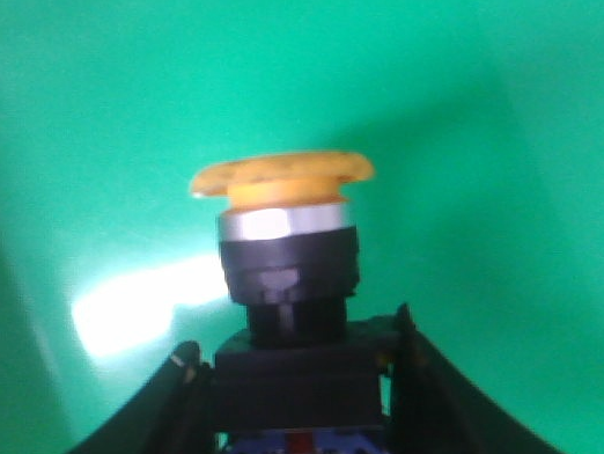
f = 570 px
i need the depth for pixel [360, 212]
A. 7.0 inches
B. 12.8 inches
A.
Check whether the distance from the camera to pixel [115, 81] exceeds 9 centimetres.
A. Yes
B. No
A.
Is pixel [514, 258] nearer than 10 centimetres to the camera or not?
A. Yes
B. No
B.
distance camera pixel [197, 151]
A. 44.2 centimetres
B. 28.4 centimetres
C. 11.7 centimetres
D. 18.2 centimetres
D.
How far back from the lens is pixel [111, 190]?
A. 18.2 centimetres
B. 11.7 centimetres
A.
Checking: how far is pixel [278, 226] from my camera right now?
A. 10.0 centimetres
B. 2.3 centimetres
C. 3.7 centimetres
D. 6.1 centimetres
A.
